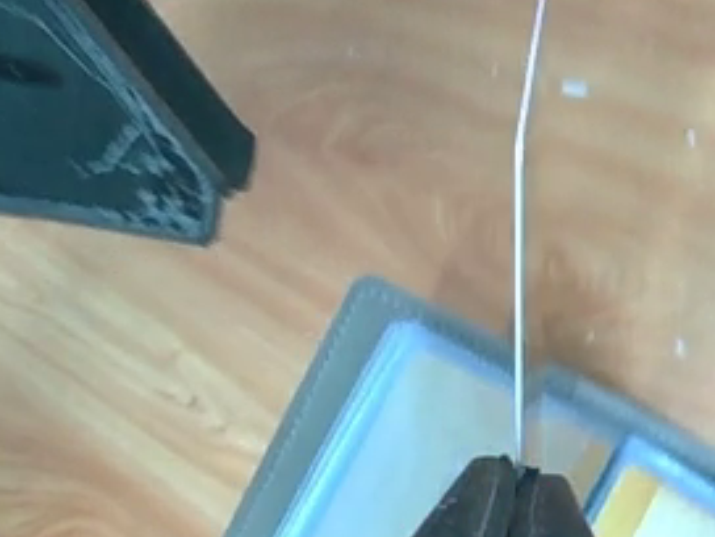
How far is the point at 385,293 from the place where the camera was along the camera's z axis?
10.21 inches

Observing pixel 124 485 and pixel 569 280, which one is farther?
pixel 124 485

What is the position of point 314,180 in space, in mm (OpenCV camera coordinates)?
(-11, -26, 353)

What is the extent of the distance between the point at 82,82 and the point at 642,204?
145 mm

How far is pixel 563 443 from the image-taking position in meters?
0.262

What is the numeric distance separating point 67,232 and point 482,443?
21.0 cm

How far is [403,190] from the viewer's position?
0.331 meters

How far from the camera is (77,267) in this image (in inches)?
16.09

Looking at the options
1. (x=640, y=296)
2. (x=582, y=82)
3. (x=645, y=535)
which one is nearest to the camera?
(x=645, y=535)

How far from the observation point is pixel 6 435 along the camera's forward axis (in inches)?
16.21

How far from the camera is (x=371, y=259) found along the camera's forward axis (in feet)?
1.090

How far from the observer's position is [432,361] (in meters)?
0.252

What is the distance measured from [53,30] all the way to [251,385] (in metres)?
0.171

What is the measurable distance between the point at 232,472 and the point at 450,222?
0.332ft

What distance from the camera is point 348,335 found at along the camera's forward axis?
0.850ft

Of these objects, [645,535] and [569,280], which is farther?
[569,280]

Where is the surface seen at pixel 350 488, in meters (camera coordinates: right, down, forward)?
(-0.001, 0.049, 0.255)

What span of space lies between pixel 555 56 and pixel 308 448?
0.129m

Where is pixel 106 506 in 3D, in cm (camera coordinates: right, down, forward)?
(-7.8, 7.7, 37.5)

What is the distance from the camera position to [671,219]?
277 millimetres

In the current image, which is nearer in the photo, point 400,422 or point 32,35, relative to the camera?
point 32,35

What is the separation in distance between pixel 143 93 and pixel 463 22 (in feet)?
0.501

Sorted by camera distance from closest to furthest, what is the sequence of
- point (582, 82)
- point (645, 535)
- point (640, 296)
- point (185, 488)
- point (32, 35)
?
point (32, 35), point (645, 535), point (640, 296), point (582, 82), point (185, 488)
